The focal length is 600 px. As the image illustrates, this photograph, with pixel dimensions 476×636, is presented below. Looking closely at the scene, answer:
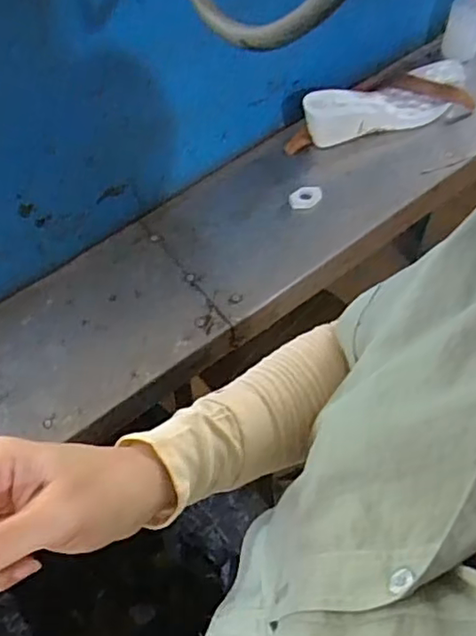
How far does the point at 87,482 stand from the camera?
28.2 centimetres

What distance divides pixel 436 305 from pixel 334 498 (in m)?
0.109

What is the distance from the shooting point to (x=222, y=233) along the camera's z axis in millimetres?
777

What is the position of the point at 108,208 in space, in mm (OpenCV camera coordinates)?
(-159, -135, 743)

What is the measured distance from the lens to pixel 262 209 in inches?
31.01

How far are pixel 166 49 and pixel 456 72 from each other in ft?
1.474

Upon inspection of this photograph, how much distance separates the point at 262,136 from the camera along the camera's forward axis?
833 millimetres

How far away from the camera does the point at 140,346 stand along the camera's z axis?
2.307ft

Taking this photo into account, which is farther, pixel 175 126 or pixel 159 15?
pixel 175 126

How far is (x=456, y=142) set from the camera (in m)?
0.834

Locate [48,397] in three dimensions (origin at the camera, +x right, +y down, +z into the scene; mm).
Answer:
(-215, 90, 680)

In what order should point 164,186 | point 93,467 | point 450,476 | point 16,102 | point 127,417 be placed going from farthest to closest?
1. point 164,186
2. point 127,417
3. point 16,102
4. point 93,467
5. point 450,476

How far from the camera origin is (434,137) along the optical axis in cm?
84.4

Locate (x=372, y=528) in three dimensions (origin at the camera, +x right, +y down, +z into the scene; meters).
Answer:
(0.061, 0.096, 0.272)

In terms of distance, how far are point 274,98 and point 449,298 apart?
22.96 inches

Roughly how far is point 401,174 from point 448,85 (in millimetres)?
157

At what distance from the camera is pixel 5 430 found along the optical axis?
0.664 metres

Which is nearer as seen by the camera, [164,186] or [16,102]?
[16,102]

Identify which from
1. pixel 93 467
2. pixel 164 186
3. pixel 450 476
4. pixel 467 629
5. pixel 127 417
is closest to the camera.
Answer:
pixel 467 629

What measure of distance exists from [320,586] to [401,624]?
0.048m

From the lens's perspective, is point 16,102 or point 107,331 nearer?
point 16,102

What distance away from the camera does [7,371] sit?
69.5 cm

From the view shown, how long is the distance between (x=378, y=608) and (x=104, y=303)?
54.6cm
